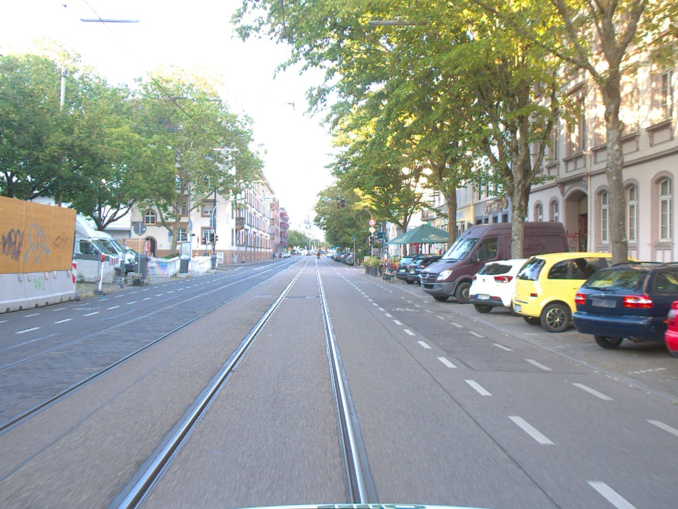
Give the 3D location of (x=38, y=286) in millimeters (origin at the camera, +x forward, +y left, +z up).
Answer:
(20801, 9143, -921)

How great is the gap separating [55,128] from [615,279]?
2658 centimetres

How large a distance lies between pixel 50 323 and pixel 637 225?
1869cm

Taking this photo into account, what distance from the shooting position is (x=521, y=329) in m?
14.9

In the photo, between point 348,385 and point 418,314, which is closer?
point 348,385

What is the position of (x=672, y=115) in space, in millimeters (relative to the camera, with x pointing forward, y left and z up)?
(20792, -10120, 4024)

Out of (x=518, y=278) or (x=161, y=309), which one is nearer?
(x=518, y=278)

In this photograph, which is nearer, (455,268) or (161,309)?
(161,309)

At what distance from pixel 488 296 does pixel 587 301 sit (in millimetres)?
6738

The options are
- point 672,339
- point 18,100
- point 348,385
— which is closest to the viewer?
point 348,385

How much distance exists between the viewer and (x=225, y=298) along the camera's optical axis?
2345 centimetres

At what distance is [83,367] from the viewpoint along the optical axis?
9.27m

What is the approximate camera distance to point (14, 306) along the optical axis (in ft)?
62.0

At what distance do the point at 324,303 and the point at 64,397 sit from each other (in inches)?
590

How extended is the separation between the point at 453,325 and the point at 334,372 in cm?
731

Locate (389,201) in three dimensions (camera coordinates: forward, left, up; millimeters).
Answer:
(51974, -3845, 3840)

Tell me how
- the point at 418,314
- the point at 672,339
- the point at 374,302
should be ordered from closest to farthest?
1. the point at 672,339
2. the point at 418,314
3. the point at 374,302

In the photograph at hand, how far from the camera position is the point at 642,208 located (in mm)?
22699

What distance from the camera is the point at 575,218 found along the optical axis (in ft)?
96.2

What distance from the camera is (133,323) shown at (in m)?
15.2

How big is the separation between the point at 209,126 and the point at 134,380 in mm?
64029

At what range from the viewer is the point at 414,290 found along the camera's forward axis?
3021 cm

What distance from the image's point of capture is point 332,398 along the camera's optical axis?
730cm
